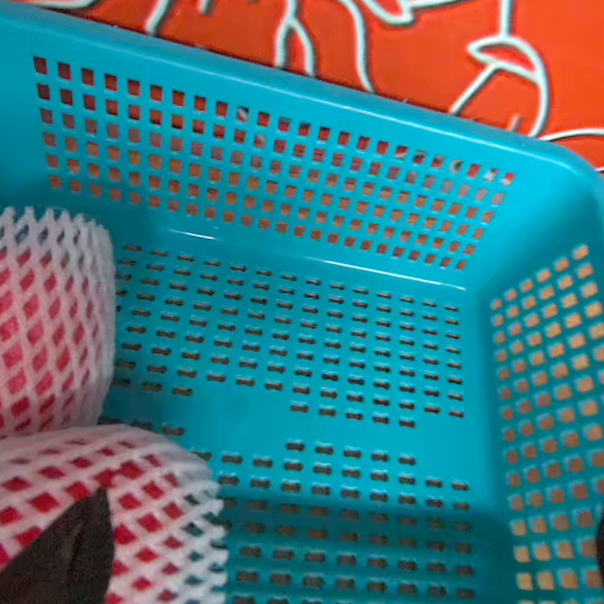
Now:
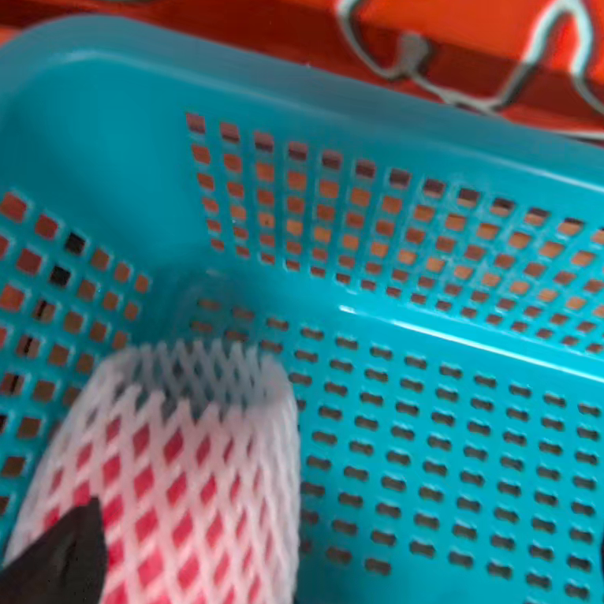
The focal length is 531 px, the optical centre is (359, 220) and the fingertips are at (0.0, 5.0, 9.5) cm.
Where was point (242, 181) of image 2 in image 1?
[73, 113]
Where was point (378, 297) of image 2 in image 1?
[181, 216]
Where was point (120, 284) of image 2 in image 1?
out of view
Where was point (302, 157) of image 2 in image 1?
[114, 86]
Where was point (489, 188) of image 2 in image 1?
[253, 105]
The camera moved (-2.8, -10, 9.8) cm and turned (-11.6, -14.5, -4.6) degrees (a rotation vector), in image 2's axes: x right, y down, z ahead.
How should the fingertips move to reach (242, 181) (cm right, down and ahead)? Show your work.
Match in image 1: (73, 113)
Lens distortion: small
Without the rotation = (73, 113) rotated by (11.6, 14.5, 4.6) degrees = (229, -6)
Parallax in y = -6 - 181 = -187 px
Pixels from centre = -6 - 220 = -226 px
Depth = (focal length * move down - pixels from centre * move ahead) / parallax = (531 * (-10) - (-226) * 9.8) / (-187) = (-5310 - (-2214.8)) / (-187) = -3095.2 / (-187) = 16.6 cm
Right of the camera = (x - centre x) * depth / focal length = (242 - 359) * 16.6 / 531 = -3.7 cm
Down from the camera = (y - centre y) * depth / focal length = (181 - 220) * 16.6 / 531 = -1.2 cm
From the fingertips = (right, down, depth) - fingertips = (-3.7, -1.2, 16.6) - (0.0, 5.0, 9.5) = (-3.7, -6.2, 7.1) cm
Between the fingers? no
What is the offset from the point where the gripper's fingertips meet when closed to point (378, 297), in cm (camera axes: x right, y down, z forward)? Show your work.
Match in image 1: (181, 216)
Lens distortion: small
Without the rotation = (181, 216) rotated by (11.6, 14.5, 4.6) degrees = (325, 101)
Parallax in y = 101 - 297 = -196 px
Pixels from centre = 101 - 220 = -119 px
Depth = (focal length * move down - pixels from centre * move ahead) / parallax = (531 * (-10) - (-119) * 9.8) / (-196) = (-5310 - (-1166.2)) / (-196) = -4143.8 / (-196) = 21.1 cm
Right of the camera ≈ 0.8 cm
Down from the camera ≈ 2.9 cm
From the fingertips = (right, down, depth) - fingertips = (0.8, 2.9, 21.1) - (0.0, 5.0, 9.5) = (0.8, -2.1, 11.6) cm
Between the fingers? no
